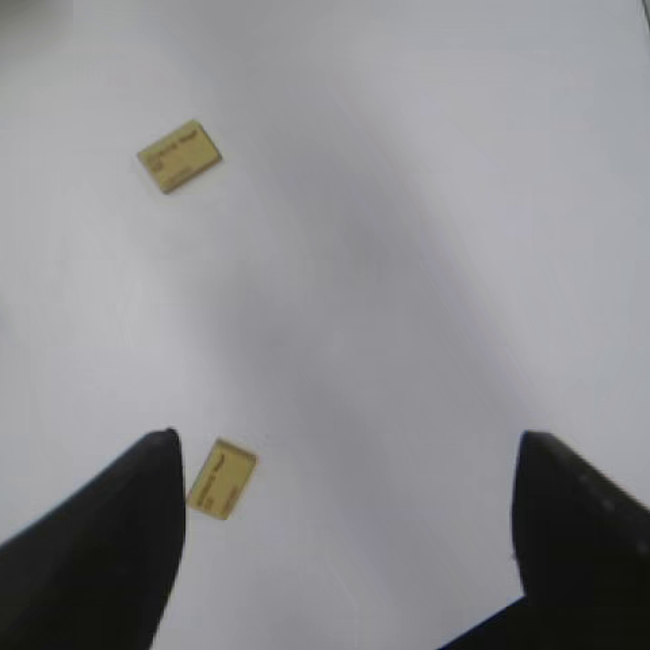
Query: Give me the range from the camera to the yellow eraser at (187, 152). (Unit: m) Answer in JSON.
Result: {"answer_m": 0.30}
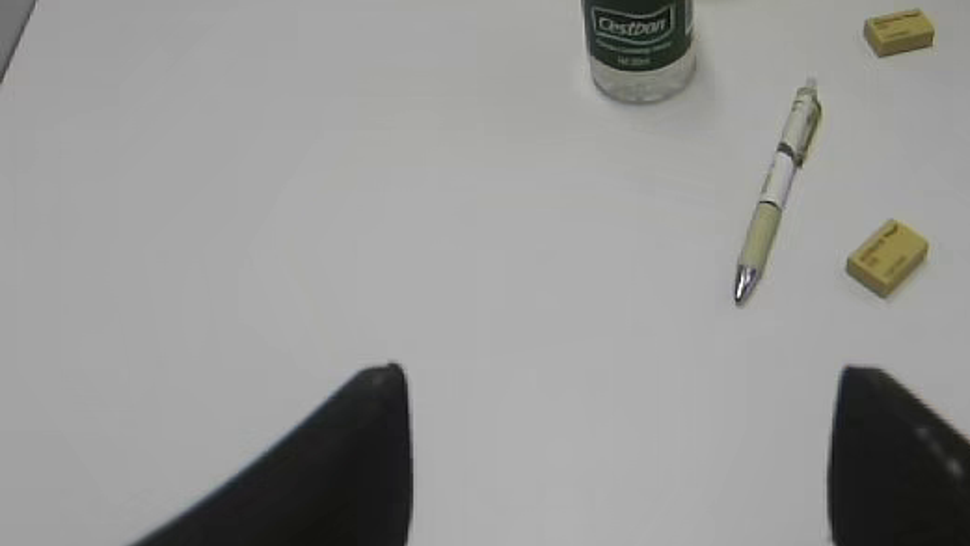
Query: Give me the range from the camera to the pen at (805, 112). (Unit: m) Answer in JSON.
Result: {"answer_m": 0.46}
